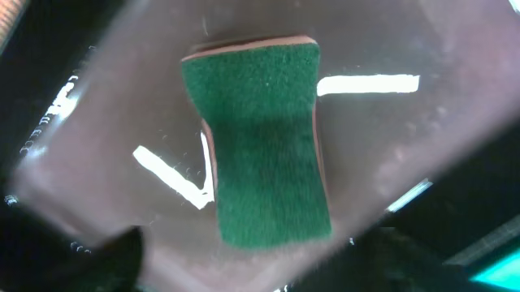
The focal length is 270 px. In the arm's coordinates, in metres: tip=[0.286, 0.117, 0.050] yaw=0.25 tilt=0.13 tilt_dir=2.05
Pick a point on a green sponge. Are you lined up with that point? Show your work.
Green sponge: at (262, 146)
Spot straight below the gripper: (260, 205)
Offset right in the image ≈ 0.000 m
Offset up in the image ≈ 0.028 m
Image right, in the arm's axes = (cos(yaw), sin(yaw)) = (cos(0.25), sin(0.25)) = (0.969, 0.247)
Image up, in the arm's axes = (-sin(yaw), cos(yaw)) = (-0.247, 0.969)
Move = offset right × image right + offset up × image up = 0.000 × (0.969, 0.247) + 0.028 × (-0.247, 0.969) = (-0.007, 0.027) m
Goal = tip + move = (0.286, 0.117) + (-0.007, 0.027) = (0.279, 0.144) m
Distance to move = √((-0.007)² + 0.027²) = 0.028 m
Lined up (within 0.02 m)? 0.028 ≥ 0.02, so no
